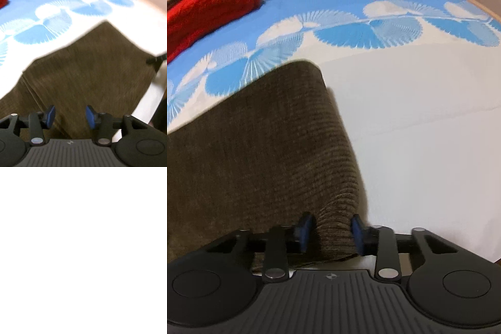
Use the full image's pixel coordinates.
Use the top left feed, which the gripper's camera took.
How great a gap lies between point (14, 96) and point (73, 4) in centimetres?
53.8

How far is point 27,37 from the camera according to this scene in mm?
361

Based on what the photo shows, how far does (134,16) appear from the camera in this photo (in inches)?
18.97

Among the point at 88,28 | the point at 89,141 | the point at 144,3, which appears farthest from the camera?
the point at 144,3

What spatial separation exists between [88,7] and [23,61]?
0.442 metres

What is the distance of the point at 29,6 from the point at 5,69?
45.8cm

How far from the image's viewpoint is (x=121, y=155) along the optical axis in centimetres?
4.9

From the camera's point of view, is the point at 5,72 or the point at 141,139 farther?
the point at 5,72

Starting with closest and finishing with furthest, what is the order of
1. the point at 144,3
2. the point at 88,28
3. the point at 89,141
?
the point at 89,141 < the point at 88,28 < the point at 144,3

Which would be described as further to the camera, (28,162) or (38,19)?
(38,19)

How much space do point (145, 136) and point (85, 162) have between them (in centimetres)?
4.3

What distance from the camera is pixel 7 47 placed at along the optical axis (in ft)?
1.085

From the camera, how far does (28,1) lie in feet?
1.775

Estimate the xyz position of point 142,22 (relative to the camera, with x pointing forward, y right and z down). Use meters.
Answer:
(0.454, 0.302, -0.293)

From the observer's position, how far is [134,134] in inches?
2.60

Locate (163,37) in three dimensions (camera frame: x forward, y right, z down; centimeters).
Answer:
(41.5, 39.2, -21.1)

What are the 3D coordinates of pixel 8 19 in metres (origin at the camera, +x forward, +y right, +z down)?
(0.431, -0.380, -0.337)

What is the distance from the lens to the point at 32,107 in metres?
0.226

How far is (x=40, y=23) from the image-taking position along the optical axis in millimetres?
406

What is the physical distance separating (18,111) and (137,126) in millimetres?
232

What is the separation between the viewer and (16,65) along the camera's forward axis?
0.297m

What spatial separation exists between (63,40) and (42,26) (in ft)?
0.432

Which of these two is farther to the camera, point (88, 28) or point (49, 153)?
point (88, 28)
